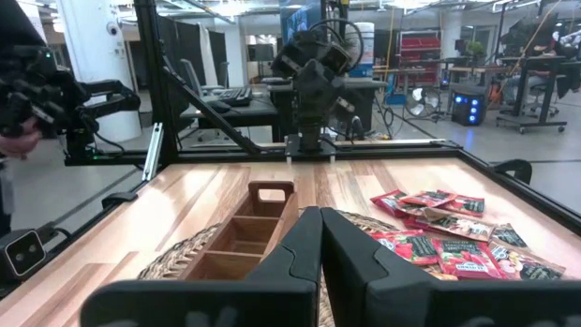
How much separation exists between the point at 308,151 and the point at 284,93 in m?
0.442

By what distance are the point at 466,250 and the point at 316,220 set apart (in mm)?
369

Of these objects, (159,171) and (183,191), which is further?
(159,171)

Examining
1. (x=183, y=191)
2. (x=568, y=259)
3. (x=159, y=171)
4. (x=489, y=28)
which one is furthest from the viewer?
(x=489, y=28)

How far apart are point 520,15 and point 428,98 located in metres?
1.546

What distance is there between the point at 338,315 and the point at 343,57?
563mm

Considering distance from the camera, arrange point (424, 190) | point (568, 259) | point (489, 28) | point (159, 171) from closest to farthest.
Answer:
point (568, 259) < point (424, 190) < point (159, 171) < point (489, 28)

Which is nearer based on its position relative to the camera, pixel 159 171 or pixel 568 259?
pixel 568 259

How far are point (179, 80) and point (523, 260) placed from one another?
720 mm

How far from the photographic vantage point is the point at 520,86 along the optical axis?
415.7cm

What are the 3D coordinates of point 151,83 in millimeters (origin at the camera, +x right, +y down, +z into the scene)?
(-327, -187, 711)

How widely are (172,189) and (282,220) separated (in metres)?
0.327

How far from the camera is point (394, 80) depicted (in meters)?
4.284

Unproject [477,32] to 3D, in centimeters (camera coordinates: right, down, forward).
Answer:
(258.5, -181.4, 416.5)

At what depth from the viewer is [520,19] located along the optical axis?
4.024m

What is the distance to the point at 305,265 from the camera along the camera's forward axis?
0.212ft

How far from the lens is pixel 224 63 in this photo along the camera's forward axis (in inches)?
174.59

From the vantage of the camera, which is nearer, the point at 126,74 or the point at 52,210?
the point at 52,210

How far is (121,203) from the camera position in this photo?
0.567 meters

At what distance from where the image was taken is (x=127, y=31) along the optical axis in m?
4.259

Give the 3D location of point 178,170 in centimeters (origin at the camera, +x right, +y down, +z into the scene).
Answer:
(-27.0, 1.6, 73.1)

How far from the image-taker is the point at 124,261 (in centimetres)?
39.7

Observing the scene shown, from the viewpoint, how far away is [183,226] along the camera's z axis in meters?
0.477
